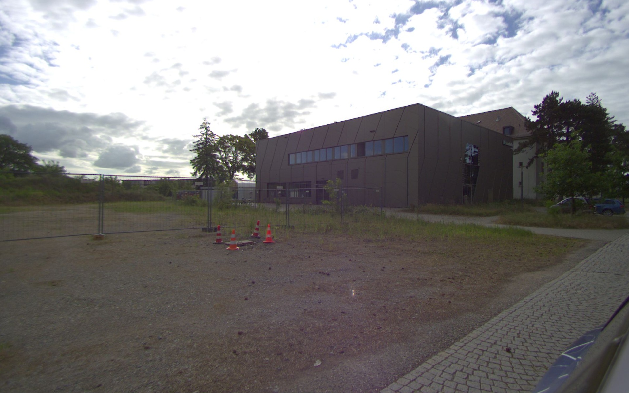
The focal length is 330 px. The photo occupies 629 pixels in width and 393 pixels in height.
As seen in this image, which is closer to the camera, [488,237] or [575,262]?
[575,262]

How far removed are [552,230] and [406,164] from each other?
18.7 m

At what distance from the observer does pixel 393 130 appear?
110ft

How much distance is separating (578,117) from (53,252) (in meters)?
64.8

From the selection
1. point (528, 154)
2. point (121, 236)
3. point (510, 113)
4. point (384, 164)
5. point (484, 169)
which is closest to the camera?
point (121, 236)

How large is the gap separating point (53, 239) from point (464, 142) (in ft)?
127

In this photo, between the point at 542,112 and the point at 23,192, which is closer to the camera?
the point at 23,192

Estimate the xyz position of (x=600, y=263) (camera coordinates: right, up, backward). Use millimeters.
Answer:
(6469, -1520, -7265)

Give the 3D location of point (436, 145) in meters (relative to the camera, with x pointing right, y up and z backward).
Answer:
(13.09, 4.70, -33.62)

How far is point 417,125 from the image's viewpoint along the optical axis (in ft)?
104

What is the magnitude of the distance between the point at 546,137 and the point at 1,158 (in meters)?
99.7

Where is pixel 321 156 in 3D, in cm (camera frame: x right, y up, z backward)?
(150, 472, -4419)

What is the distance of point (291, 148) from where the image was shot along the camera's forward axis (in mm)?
46625

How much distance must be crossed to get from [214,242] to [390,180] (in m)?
27.0

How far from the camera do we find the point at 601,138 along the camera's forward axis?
49776 mm

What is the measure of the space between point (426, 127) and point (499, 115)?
4527 centimetres

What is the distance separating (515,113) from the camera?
65024 millimetres

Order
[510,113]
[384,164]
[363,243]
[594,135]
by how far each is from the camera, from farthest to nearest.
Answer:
[510,113] > [594,135] > [384,164] > [363,243]

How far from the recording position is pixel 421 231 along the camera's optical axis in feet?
42.6

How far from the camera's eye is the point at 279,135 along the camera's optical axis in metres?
48.9

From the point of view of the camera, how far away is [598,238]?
470 inches

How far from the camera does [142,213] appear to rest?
2319 cm

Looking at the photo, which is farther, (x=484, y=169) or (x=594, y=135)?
(x=594, y=135)
